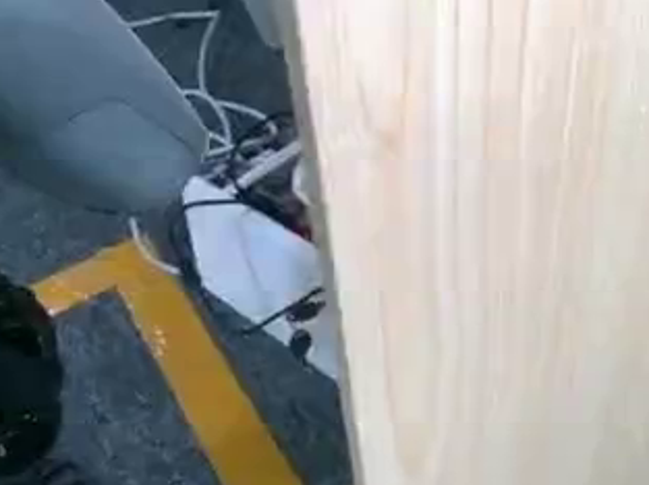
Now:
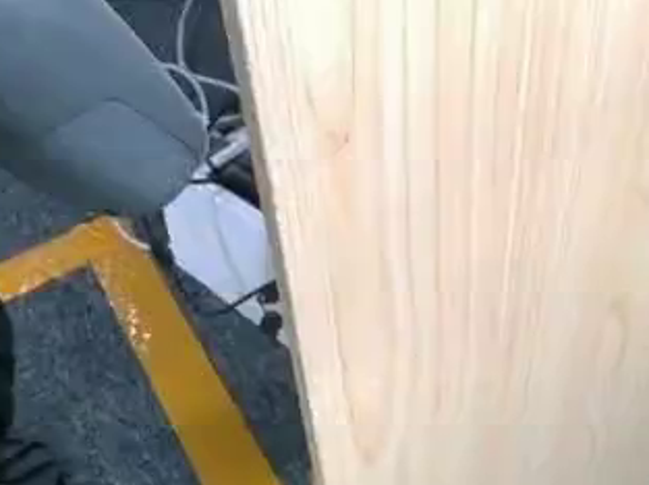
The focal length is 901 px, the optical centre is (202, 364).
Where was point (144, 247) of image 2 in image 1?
[169, 269]
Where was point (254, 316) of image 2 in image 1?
[282, 335]
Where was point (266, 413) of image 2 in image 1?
[296, 433]
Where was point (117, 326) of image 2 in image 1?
[143, 347]
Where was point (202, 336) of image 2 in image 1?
[229, 357]
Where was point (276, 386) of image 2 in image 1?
[305, 406]
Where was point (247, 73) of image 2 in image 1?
[301, 71]
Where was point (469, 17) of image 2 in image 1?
[519, 14]
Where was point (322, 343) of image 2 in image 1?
[367, 341]
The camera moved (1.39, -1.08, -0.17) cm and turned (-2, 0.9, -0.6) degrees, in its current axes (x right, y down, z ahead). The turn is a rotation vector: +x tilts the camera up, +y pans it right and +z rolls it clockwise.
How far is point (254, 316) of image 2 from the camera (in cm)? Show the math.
Same point in image 1: (282, 335)
Lens distortion: small
With the camera's turn undone = (282, 335) rotated by (2, -0.9, 0.6) degrees = (268, 304)
Parallax in x = 268 - 254 = 14 px
Pixels from centre = 268 - 202 = 66 px
Depth = (focal length · move right - pixels from centre · move ahead) / parallax = (901 · 1.39 - 66 · (-0.17)) / 14 = (1252.39 - (-11.22)) / 14 = 1263.61 / 14 = 90.3 cm
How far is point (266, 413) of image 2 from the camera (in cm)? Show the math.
Same point in image 1: (296, 433)
Lens distortion: small
With the camera's turn undone = (296, 433) rotated by (2, -0.9, 0.6) degrees = (281, 402)
Parallax in x = 281 - 266 = 15 px
Pixels from centre = 281 - 202 = 79 px
Depth = (focal length · move right - pixels from centre · move ahead) / parallax = (901 · 1.39 - 79 · (-0.17)) / 15 = (1252.39 - (-13.43)) / 15 = 1265.82 / 15 = 84.4 cm
